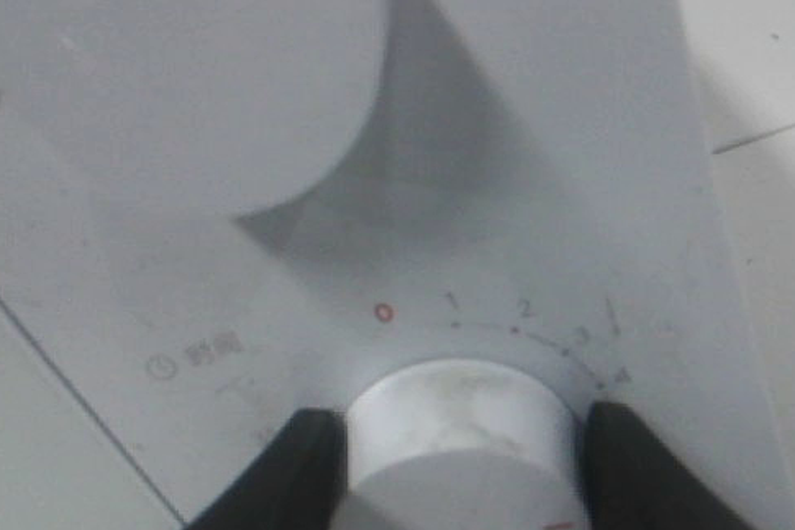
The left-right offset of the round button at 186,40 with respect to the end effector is 25 millimeters left.
